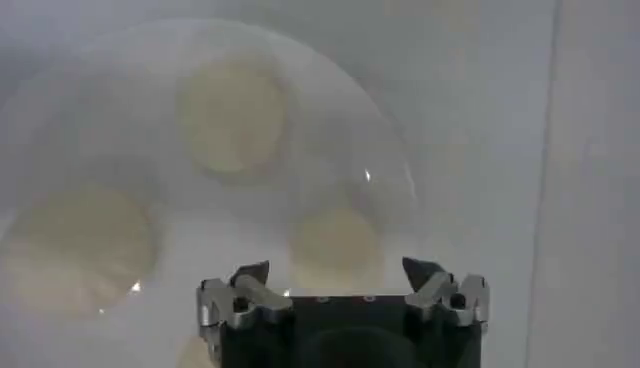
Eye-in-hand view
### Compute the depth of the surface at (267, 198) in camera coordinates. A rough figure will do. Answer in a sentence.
Measured from the camera, the surface at (267, 198) is 10 in away.

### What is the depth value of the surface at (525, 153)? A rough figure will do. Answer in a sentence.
From where the picture was taken, the surface at (525, 153) is about 13 in away.

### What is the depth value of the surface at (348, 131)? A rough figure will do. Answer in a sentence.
Judging by eye, the surface at (348, 131) is 10 in from the camera.

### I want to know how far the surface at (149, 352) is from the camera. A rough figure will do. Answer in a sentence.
Seen from the camera, the surface at (149, 352) lies at a depth of 9 in.

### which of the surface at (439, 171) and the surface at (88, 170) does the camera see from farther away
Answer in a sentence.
Of the two, the surface at (439, 171) and the surface at (88, 170), the farther is the surface at (439, 171).

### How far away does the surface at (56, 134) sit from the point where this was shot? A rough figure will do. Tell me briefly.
The surface at (56, 134) sits 8 in from the camera.

